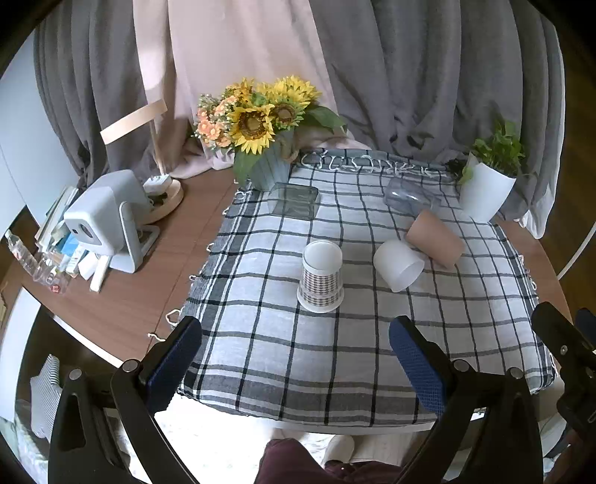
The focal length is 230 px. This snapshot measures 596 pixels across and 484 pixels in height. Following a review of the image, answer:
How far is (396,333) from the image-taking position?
0.326 feet

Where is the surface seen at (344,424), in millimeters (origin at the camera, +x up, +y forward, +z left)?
(-213, 220, -61)

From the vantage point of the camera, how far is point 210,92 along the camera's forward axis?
443mm

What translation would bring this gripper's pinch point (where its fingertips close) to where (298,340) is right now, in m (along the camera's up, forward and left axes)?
(-0.087, 0.171, -0.005)

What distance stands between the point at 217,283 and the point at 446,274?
0.41m

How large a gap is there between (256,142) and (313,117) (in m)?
0.17

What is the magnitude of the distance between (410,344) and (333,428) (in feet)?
0.76

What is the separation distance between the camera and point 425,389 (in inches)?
2.57

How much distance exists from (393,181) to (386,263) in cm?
23.1

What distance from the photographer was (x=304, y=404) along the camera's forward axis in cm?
24.1

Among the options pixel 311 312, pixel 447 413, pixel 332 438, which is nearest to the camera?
pixel 447 413

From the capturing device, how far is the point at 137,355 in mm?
286

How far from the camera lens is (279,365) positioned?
0.28 metres

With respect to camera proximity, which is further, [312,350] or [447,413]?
[312,350]

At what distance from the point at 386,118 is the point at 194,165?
1.924ft

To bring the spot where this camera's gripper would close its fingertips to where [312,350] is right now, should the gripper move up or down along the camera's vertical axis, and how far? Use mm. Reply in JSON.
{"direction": "down", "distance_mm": 99}

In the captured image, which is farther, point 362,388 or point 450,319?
point 450,319

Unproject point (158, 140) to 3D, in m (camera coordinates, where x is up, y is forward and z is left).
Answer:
(0.343, 0.544, 0.418)

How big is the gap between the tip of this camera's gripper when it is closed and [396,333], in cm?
5.9

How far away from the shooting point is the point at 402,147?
53.9 cm

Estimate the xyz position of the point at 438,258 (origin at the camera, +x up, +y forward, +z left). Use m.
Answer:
(-0.011, 0.352, -0.255)

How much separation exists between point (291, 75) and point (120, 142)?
1.980 ft

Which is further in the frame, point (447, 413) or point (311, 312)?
point (311, 312)

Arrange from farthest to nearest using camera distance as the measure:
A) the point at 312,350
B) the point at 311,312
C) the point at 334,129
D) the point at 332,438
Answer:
the point at 332,438 > the point at 334,129 > the point at 311,312 > the point at 312,350

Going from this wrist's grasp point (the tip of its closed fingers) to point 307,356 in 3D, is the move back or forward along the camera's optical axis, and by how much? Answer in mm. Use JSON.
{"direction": "forward", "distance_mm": 154}

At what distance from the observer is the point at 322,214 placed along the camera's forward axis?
18.69 inches

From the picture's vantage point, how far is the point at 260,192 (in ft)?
1.77
